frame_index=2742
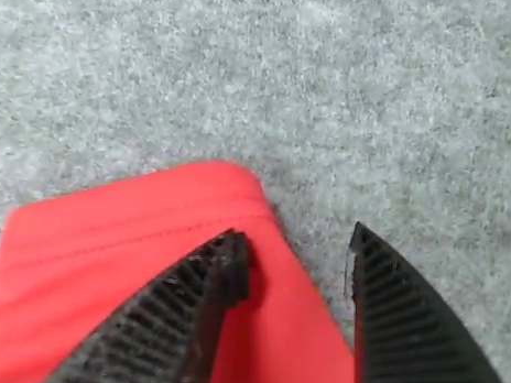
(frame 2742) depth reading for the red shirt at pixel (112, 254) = 13.7 centimetres.
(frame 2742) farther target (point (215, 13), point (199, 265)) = Point (215, 13).
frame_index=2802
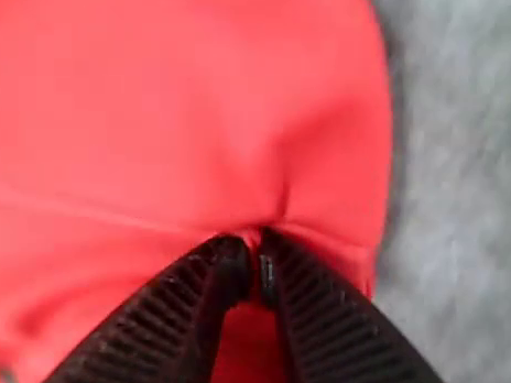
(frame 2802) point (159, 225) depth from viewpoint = 13.0 centimetres.
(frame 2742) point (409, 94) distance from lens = 15.3 centimetres.
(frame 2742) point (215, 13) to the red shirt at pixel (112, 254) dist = 7.9 centimetres.
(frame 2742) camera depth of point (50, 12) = 15.4 centimetres.
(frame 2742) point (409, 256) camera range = 14.8 centimetres.
